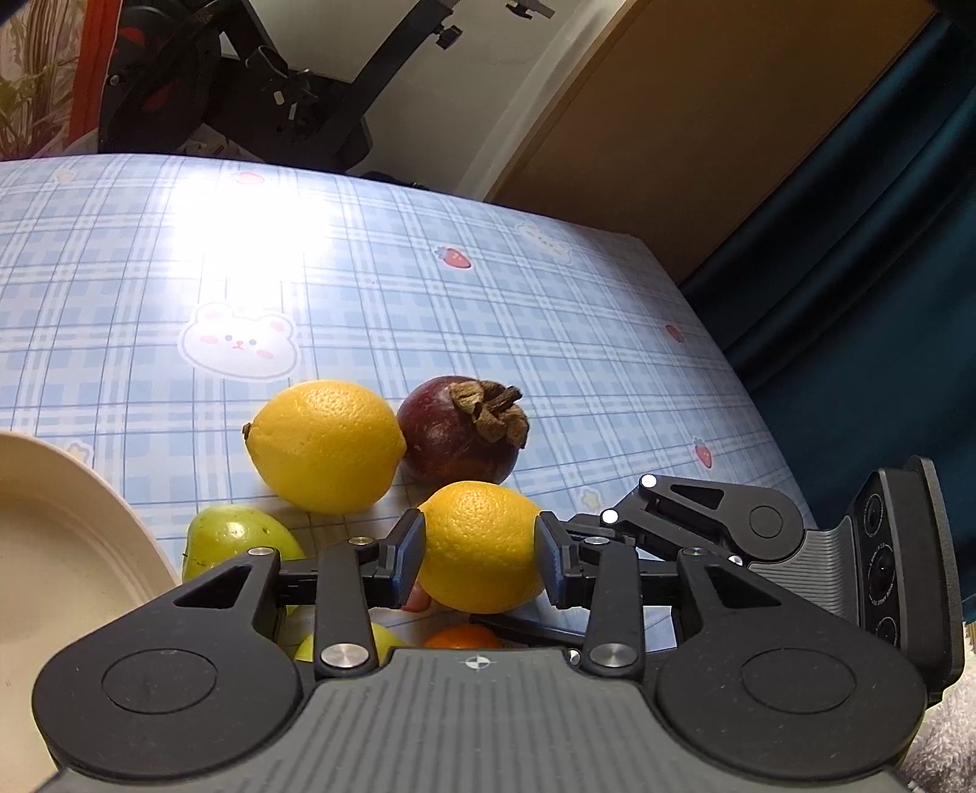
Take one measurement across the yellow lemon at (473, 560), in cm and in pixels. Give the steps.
Real size: about 4.8 cm
Edge pixels: (472, 614), (475, 482)
Size in pixels = sqrt((475 - 472)^2 + (614 - 482)^2) = 132 px
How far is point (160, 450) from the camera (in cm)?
16.5
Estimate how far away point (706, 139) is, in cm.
46.0
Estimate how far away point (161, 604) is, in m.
0.06
